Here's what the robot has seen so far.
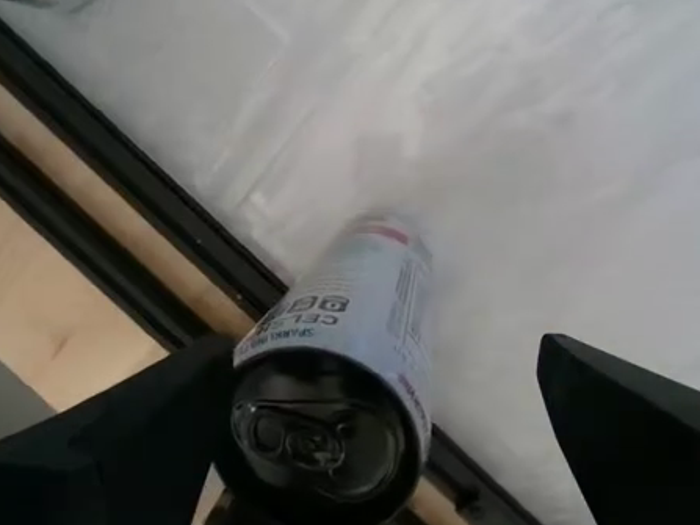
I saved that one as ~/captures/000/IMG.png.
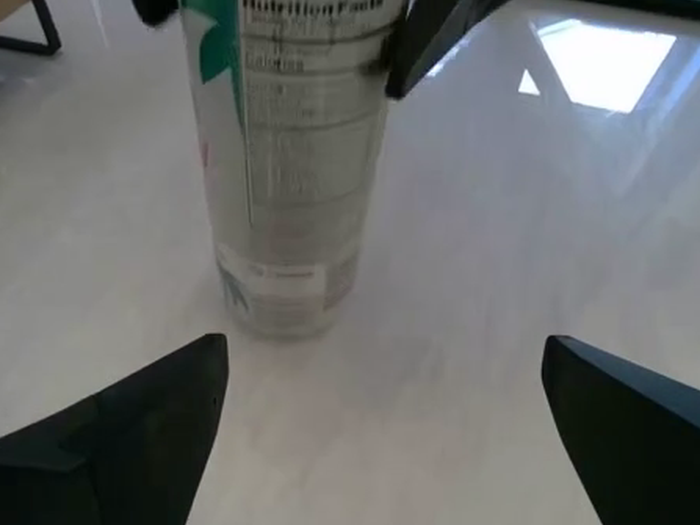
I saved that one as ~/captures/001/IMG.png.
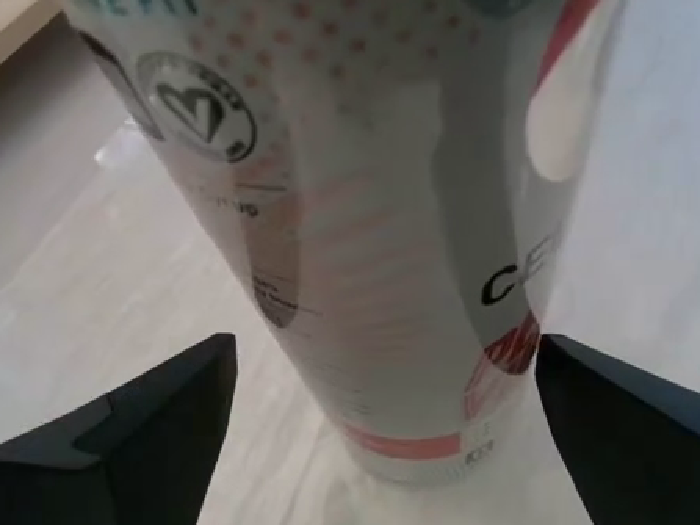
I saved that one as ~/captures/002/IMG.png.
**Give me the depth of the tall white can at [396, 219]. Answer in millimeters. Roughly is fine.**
About 58 millimeters

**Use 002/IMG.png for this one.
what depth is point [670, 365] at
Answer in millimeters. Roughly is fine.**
About 157 millimeters

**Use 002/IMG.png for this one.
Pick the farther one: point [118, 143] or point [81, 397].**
Point [118, 143]

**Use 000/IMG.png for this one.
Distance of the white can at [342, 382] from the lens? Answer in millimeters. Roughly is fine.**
About 108 millimeters

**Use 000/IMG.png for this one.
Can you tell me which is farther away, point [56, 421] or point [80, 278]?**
Point [80, 278]

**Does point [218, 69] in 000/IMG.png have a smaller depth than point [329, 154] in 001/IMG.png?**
No

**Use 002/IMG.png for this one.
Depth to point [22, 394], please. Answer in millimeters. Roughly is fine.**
About 186 millimeters

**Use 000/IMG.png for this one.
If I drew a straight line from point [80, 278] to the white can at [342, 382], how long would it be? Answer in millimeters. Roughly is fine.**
About 243 millimeters

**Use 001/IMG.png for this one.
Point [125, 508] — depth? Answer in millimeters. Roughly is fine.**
About 69 millimeters

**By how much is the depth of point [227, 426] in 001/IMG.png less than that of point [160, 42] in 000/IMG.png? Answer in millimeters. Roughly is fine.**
79 millimeters

